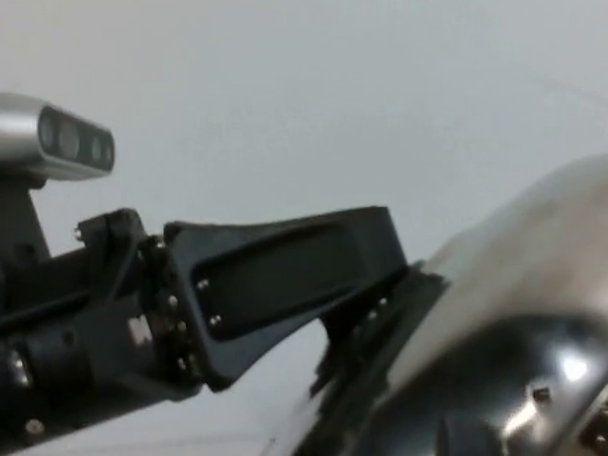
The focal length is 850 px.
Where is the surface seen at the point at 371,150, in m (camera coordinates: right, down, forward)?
(0.049, -0.057, 0.625)

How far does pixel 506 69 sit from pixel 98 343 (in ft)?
1.238

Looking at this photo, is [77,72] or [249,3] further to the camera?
[77,72]

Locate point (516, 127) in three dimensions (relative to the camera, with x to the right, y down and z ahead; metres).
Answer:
(0.140, -0.066, 0.564)

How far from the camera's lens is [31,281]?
0.874 ft

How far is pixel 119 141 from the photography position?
0.736 m

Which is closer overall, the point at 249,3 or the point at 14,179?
the point at 14,179

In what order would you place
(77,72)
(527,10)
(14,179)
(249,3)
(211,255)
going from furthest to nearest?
(77,72) → (249,3) → (527,10) → (14,179) → (211,255)

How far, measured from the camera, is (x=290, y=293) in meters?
0.252

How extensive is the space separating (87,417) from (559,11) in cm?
37.9

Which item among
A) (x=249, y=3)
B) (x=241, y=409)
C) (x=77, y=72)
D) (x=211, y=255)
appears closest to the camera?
(x=211, y=255)

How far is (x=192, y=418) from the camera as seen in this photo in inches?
37.95

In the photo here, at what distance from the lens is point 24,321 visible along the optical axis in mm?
255

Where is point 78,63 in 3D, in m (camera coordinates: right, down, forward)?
(-0.184, -0.135, 0.699)

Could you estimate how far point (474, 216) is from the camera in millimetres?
621

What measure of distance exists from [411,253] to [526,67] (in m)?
0.187

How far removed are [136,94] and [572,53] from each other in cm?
34.5

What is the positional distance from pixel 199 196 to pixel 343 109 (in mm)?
179

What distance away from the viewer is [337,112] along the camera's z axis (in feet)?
2.025

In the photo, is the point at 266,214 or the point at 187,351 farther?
the point at 266,214

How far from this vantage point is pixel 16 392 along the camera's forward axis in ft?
0.833

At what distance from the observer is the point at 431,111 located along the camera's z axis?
58.4cm

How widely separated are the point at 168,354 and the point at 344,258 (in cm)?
6.0
